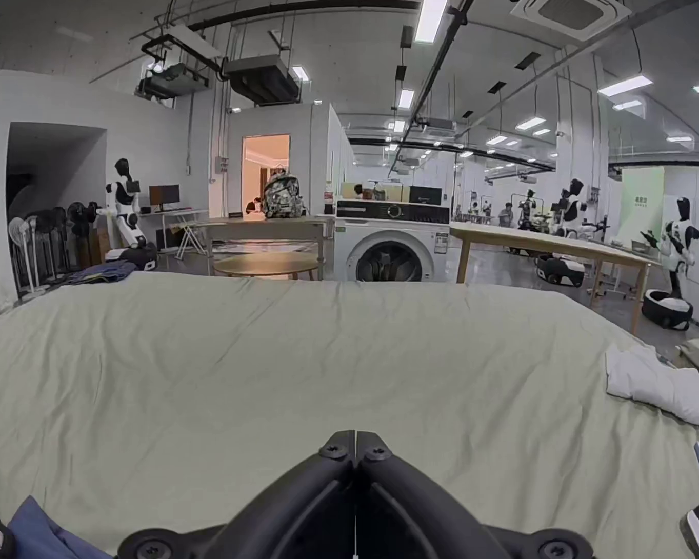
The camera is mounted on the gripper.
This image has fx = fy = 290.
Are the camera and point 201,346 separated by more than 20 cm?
Yes.
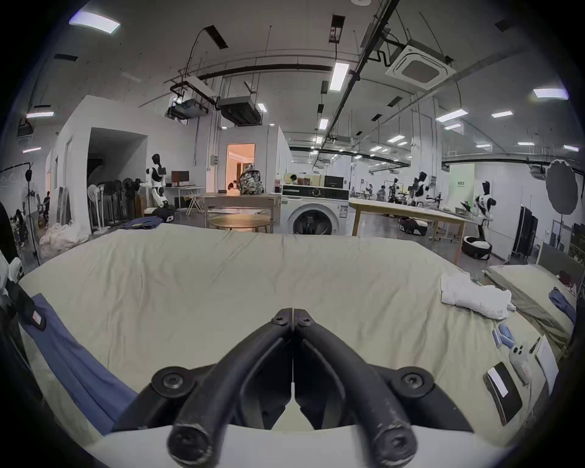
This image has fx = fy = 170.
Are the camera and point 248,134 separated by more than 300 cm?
Yes.
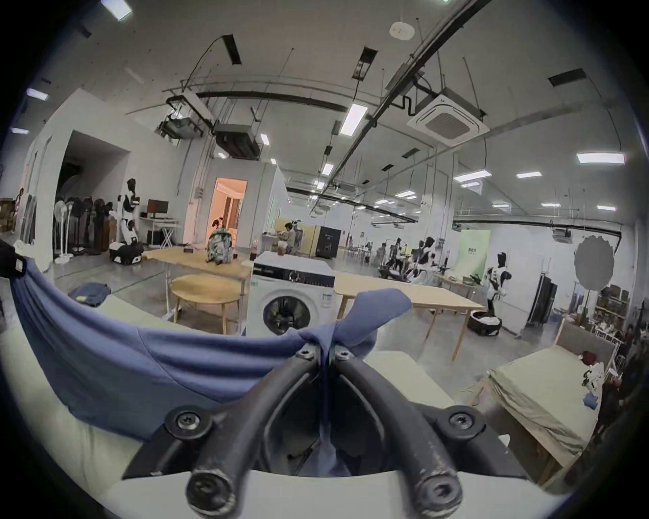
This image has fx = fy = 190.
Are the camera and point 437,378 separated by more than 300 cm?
No.
